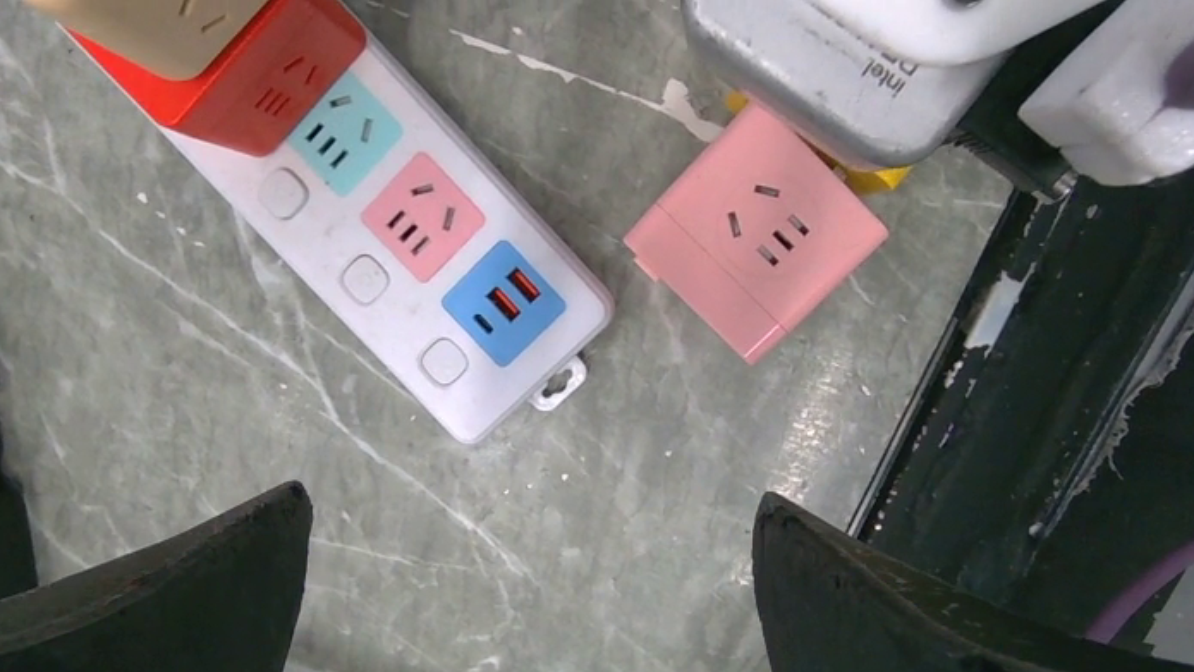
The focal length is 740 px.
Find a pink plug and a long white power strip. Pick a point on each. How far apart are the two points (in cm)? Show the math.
Pink plug: pixel (758, 231), depth ≈ 22.9 cm
Long white power strip: pixel (378, 203), depth ≈ 26.6 cm
Gap in the image plane ≈ 12.8 cm
Depth gap = 26.6 - 22.9 = 3.7 cm
Total distance = sqrt(gap in the image plane^2 + depth gap^2) = sqrt(12.8^2 + 3.7^2) = 13.3 cm
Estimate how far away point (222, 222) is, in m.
0.30
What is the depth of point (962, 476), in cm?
29.7
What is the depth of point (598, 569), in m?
0.32
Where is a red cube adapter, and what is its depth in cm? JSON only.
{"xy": [246, 100], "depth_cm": 22.4}
